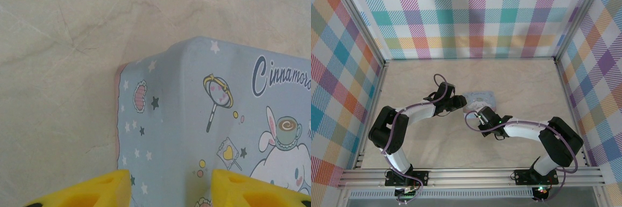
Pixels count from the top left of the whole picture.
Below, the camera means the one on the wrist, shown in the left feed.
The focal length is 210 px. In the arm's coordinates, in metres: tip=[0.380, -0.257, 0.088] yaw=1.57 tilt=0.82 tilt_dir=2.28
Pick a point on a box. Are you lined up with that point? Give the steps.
Box: at (226, 133)
Going straight down, the gripper lands at: (170, 180)
Gap right in the image ≈ 0.027 m
Gap up in the image ≈ 0.019 m
Image right, in the arm's axes = (cos(yaw), sin(yaw)) = (cos(1.57), sin(1.57)) = (0.001, 1.000)
Image up, in the arm's axes = (-sin(yaw), cos(yaw)) = (-1.000, 0.001)
Move = gap right * image right + gap up * image up = 0.027 * (0.001, 1.000) + 0.019 * (-1.000, 0.001) = (-0.019, 0.027) m
New position = tip + move = (0.380, -0.257) + (-0.019, 0.027) = (0.361, -0.230) m
Length of the move = sqrt((-0.019)^2 + 0.027^2) = 0.033 m
Lined up (within 0.02 m)? 0.033 >= 0.02, so no
